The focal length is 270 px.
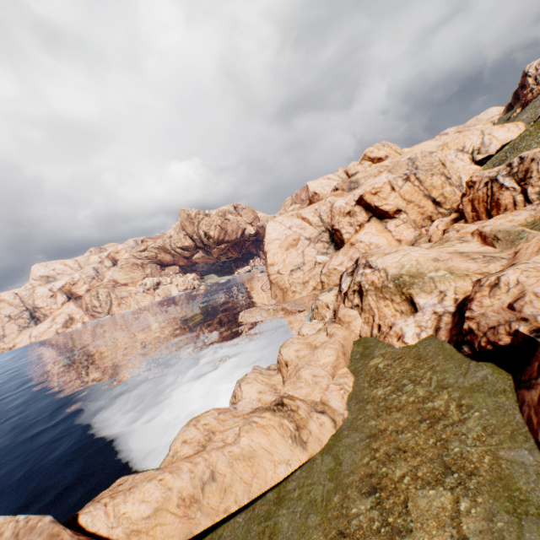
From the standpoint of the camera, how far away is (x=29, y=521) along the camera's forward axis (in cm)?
995

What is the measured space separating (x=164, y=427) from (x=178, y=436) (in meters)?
9.96

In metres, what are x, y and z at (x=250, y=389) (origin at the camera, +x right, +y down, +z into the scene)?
(-1.72, 10.36, 23.44)

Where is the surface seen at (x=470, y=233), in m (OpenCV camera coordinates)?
(22.90, -4.19, 30.86)

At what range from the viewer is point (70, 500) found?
62.2 feet

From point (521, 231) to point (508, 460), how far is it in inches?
963

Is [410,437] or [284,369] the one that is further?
[284,369]

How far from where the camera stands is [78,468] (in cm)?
2230

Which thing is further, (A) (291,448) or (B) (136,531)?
(A) (291,448)

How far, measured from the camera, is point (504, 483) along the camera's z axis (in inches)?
359

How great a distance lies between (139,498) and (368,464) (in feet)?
32.7

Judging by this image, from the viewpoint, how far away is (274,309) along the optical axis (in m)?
50.0

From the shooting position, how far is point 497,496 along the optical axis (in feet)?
29.1

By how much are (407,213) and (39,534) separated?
63389 mm

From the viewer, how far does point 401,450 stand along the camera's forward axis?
1231cm

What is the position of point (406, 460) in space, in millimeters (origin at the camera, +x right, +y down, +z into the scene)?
(5930, 8280, 11750)

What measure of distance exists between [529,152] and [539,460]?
145ft

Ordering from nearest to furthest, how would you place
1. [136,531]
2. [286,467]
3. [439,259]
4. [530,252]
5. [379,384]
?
1. [136,531]
2. [286,467]
3. [379,384]
4. [530,252]
5. [439,259]

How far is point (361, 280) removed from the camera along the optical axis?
26453 mm

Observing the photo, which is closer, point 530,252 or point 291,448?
point 291,448

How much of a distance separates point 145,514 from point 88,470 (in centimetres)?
1626

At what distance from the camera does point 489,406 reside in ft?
39.8

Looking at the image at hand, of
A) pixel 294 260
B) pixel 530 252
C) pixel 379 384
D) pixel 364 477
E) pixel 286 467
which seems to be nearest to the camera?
pixel 364 477
